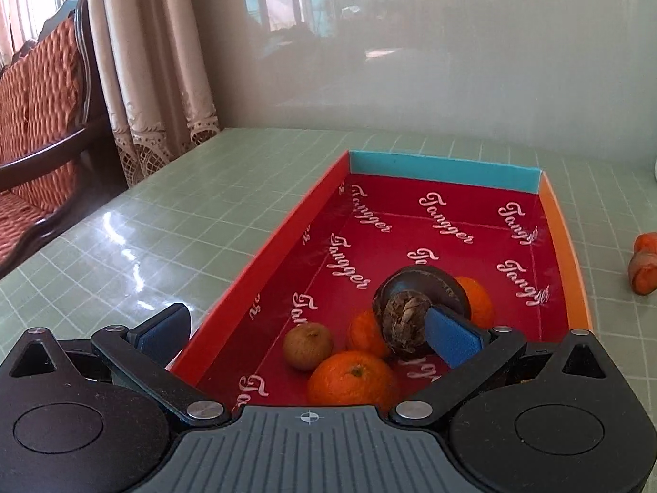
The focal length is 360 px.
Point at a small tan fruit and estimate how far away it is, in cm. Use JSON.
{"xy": [308, 345], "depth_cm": 17.5}
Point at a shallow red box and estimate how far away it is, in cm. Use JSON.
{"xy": [563, 245], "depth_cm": 16.9}
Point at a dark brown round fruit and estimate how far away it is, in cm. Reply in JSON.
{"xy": [415, 307], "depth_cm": 14.8}
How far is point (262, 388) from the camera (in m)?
0.178
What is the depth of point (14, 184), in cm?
48.3
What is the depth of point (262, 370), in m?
0.188
